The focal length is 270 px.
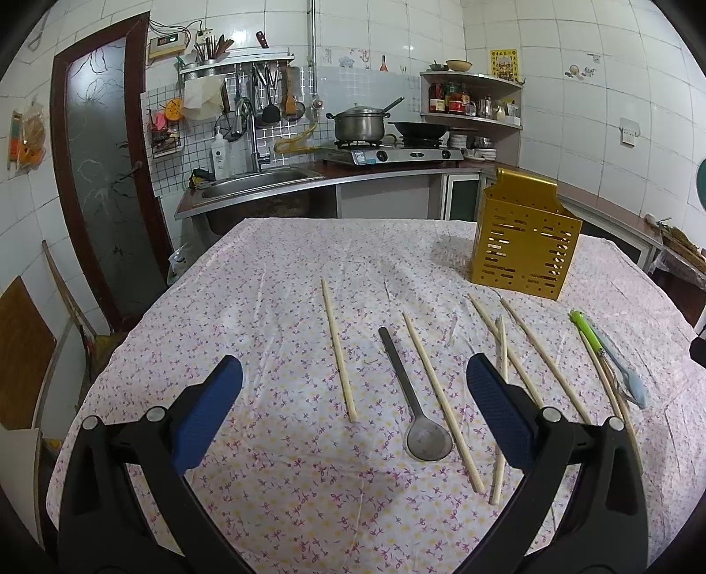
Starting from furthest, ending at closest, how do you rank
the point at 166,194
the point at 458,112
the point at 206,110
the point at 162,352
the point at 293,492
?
the point at 458,112
the point at 166,194
the point at 206,110
the point at 162,352
the point at 293,492

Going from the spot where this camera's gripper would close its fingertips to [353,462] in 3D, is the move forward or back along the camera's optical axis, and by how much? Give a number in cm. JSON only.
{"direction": "forward", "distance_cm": 4.4}

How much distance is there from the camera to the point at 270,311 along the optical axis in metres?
0.331

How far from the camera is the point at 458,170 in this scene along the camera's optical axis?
4.207 ft

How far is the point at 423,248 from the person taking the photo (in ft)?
1.539

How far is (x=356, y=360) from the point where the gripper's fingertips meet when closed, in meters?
0.143

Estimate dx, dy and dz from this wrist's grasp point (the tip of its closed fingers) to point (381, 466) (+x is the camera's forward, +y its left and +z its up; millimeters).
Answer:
(40, -22, -104)

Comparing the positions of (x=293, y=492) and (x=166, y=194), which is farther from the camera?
(x=166, y=194)

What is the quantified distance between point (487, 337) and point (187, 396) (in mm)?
300

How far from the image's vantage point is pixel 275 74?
107.3 centimetres

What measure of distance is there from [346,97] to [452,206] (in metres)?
0.904

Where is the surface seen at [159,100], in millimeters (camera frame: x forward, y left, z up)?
(881, 978, 918)

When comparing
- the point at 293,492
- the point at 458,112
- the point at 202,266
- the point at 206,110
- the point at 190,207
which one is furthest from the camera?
the point at 458,112

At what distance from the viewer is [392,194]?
122.8 cm

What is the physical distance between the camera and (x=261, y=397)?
0.225 metres

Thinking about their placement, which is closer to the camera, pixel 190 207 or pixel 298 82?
pixel 190 207

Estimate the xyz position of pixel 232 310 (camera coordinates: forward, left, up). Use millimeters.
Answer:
(331, 157, -38)

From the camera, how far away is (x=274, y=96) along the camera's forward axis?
1131 mm

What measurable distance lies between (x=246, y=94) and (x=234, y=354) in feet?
4.479

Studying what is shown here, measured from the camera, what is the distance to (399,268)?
41.0 centimetres

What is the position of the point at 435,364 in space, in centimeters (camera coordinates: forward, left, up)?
(25.9, -8.4, -8.3)

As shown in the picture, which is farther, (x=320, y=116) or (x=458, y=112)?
(x=458, y=112)

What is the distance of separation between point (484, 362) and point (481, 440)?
0.143 metres

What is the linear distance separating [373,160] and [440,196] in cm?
43.6

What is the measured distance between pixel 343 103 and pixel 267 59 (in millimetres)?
551

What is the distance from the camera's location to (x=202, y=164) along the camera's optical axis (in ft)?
3.894

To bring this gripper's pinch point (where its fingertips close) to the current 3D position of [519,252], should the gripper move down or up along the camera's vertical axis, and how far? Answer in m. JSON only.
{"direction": "up", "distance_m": 0.076}
